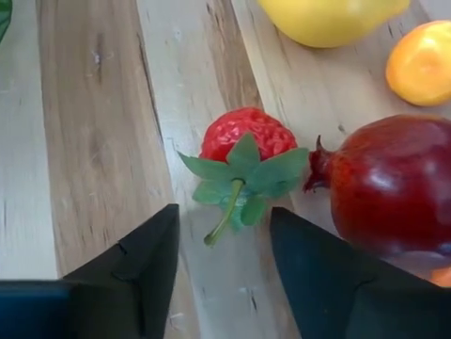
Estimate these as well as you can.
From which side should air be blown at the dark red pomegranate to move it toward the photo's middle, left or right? right
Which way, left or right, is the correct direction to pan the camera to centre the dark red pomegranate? right
